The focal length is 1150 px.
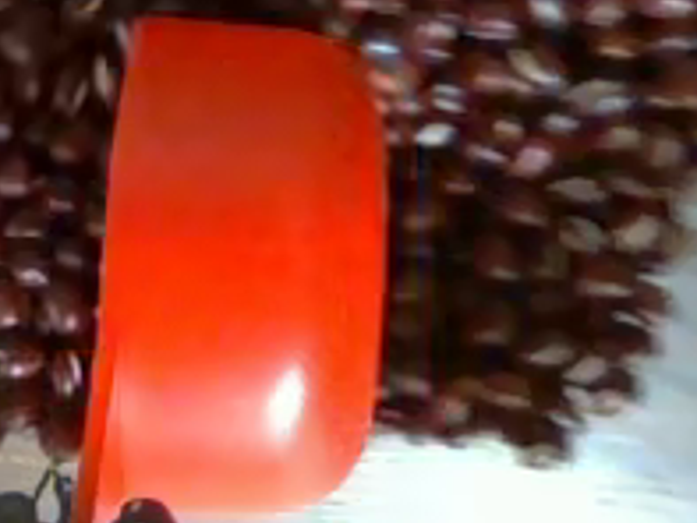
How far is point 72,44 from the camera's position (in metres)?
0.137

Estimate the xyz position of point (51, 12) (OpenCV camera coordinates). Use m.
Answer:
(-0.036, -0.030, 0.135)

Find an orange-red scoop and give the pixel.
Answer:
[238,259]

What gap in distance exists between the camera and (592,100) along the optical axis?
15.4 cm

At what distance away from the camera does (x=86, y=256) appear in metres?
0.145

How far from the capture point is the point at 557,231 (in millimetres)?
164

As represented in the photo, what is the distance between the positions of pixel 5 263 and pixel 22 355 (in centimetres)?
1.2

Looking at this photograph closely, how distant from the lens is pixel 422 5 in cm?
14.8

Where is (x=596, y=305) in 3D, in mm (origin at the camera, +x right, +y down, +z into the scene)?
(32, 5, 166)

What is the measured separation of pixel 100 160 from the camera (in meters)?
0.141

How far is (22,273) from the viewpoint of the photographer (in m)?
0.143

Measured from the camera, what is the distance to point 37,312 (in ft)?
0.480
